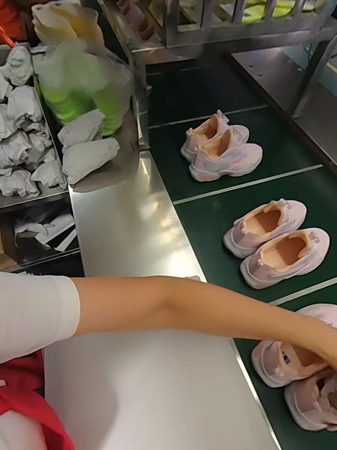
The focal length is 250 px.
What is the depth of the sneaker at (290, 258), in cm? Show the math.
Opposite edges: (240, 273), (329, 242)
Physical size across the line of sight ≈ 20.0 cm
Size in pixels = sqrt((329 - 240)^2 + (273 - 242)^2) = 94 px
Depth = focal length * physical size / size in pixels = 250 * 20.0 / 94 = 53.2 cm
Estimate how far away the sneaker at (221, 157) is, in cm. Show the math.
Opposite edges: (194, 156), (262, 156)
Physical size across the line of sight ≈ 18.8 cm
Size in pixels = 262 - 194 = 68 px
Depth = focal length * physical size / size in pixels = 250 * 18.8 / 68 = 69.1 cm
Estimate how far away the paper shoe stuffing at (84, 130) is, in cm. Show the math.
Opposite edges: (57, 135), (104, 117)
Physical size across the line of sight ≈ 13.5 cm
Size in pixels = sqrt((104 - 57)^2 + (135 - 117)^2) = 50 px
Depth = focal length * physical size / size in pixels = 250 * 13.5 / 50 = 67.5 cm
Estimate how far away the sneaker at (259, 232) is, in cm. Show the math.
Opposite edges: (225, 247), (304, 204)
Physical size across the line of sight ≈ 20.6 cm
Size in pixels = sqrt((304 - 225)^2 + (247 - 204)^2) = 90 px
Depth = focal length * physical size / size in pixels = 250 * 20.6 / 90 = 57.2 cm
